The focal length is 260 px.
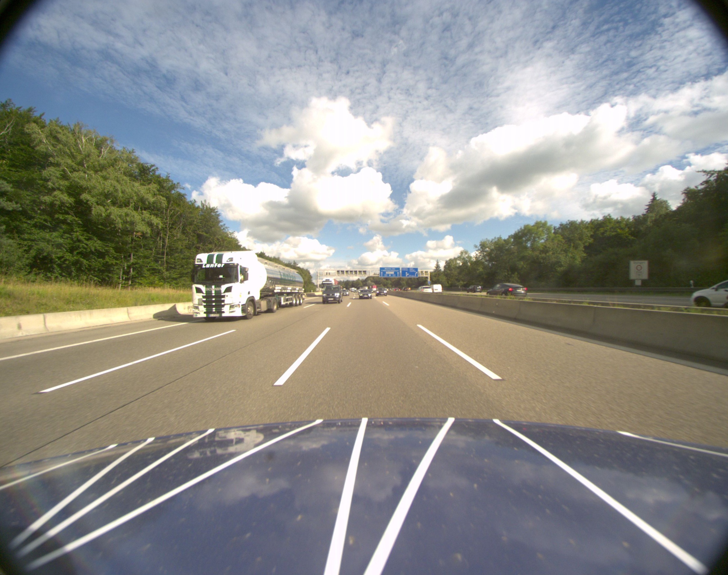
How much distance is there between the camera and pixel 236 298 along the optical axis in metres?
12.8

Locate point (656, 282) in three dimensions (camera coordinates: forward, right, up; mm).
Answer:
(28471, 32403, 868)

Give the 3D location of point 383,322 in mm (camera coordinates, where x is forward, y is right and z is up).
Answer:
(11903, 825, -1509)

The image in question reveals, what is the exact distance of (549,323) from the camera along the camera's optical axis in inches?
353

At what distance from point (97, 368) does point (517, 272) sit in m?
66.2

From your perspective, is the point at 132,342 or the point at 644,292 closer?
the point at 132,342

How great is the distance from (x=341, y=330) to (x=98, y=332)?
36.2 ft

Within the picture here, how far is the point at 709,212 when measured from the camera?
101ft

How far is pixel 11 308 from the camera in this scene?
1220 centimetres

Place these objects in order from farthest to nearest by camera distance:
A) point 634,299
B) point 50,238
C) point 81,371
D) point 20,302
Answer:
point 50,238, point 634,299, point 20,302, point 81,371

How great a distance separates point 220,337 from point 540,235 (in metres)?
58.9

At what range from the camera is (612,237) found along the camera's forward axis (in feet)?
213

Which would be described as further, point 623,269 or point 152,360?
point 623,269

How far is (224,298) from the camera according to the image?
42.3 ft

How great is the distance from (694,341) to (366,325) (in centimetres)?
883

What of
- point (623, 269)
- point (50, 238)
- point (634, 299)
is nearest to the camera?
point (634, 299)

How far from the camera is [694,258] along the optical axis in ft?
90.1

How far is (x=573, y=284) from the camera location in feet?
130

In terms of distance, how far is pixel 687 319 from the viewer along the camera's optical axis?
20.5 feet

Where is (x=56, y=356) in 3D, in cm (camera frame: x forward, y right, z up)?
(715, -866, -186)

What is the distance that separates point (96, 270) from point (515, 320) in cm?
4024

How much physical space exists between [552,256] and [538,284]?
5337mm

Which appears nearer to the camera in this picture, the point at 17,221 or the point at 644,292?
the point at 17,221
